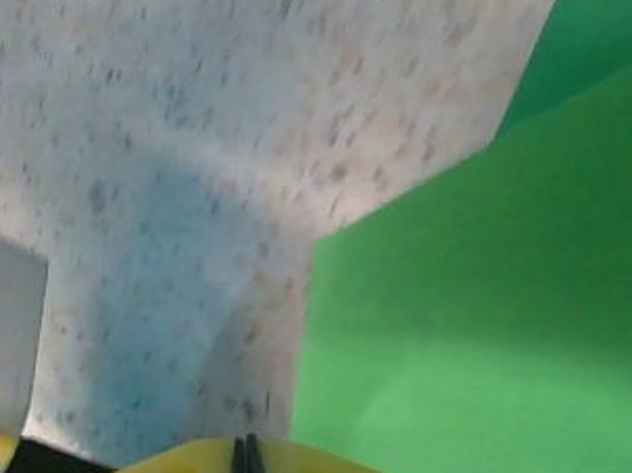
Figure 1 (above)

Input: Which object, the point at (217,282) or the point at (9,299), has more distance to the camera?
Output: Seen from the camera, of the point at (217,282) and the point at (9,299) the further one is the point at (217,282).
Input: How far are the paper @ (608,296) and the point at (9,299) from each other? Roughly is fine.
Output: The vector from the paper @ (608,296) to the point at (9,299) has a length of 8 cm.
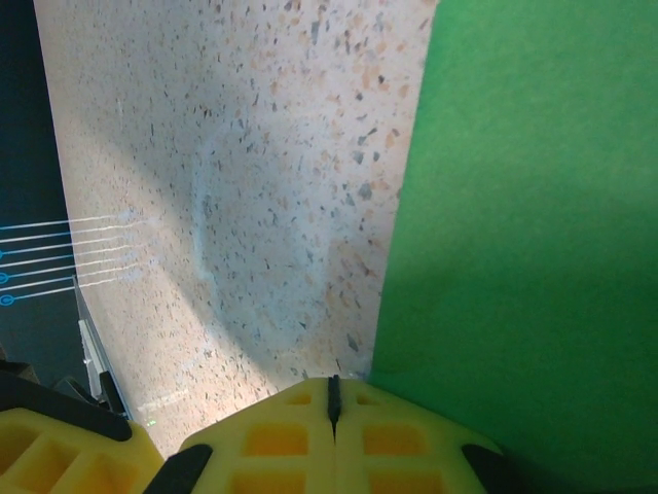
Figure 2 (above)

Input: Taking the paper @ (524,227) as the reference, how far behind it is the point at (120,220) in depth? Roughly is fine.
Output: The depth of the point at (120,220) exceeds that of the paper @ (524,227) by 22 cm.
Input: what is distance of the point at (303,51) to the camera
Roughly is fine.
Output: The depth of the point at (303,51) is 9 cm.
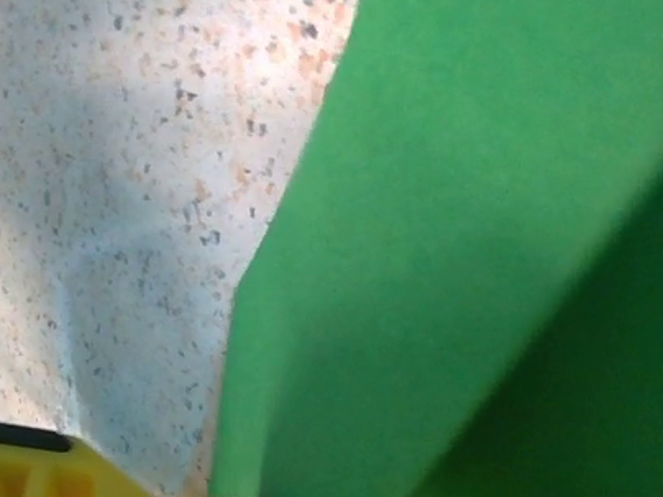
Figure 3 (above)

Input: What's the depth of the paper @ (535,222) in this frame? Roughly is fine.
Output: From the viewpoint of this photo, the paper @ (535,222) is 6 cm away.
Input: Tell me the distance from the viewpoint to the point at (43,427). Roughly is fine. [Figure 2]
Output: The point at (43,427) appears at a camera distance of 9 cm.
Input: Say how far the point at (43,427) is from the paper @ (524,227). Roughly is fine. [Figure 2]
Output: The Euclidean distance from the point at (43,427) to the paper @ (524,227) measures 11 cm.
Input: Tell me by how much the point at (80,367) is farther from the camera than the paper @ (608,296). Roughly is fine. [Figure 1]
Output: With the paper @ (608,296) set to zero depth, the point at (80,367) sits at 11 cm.
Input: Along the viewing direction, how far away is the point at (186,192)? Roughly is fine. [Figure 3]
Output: From where the picture was taken, the point at (186,192) is about 13 cm away.
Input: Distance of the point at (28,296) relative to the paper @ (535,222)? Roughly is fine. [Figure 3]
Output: Taking depth into account, the paper @ (535,222) and the point at (28,296) are 18 cm apart.
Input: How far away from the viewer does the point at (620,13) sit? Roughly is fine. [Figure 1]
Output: The point at (620,13) lies at roughly 12 cm from the camera.
